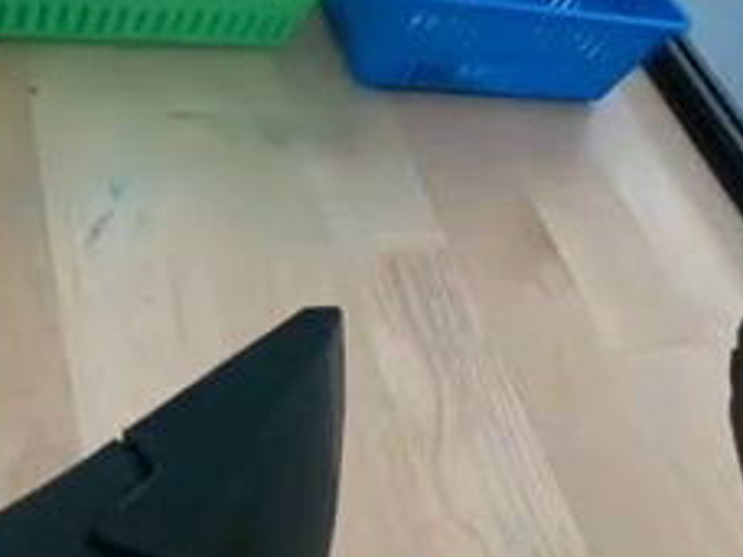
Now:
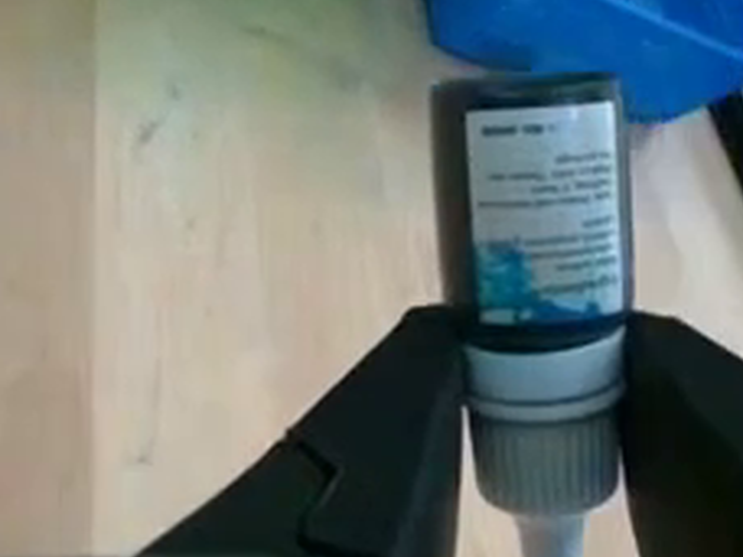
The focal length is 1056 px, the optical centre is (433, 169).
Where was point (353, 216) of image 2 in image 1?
[301, 256]
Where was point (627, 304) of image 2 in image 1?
moved
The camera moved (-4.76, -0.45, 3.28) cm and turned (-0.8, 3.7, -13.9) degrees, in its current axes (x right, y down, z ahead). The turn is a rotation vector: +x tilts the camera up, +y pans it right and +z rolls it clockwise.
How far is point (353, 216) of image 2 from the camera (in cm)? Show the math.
Match in image 1: (301, 256)
Lens distortion: small
With the camera's turn undone = (301, 256) rotated by (0.8, -3.7, 13.9) degrees = (216, 199)
Parallax in x = 216 - 353 = -137 px
Pixels from centre = 216 - 433 = -217 px
Depth = (focal length * move right - pixels from centre * move ahead) / parallax = (1056 * (-4.76) - (-217) * 3.28) / (-137) = (-5026.56 - (-711.76)) / (-137) = -4314.8 / (-137) = 31.5 cm
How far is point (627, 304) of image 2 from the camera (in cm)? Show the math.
Match in image 1: it moved, so can't triangulate
Estimated depth ~ 10.0 cm
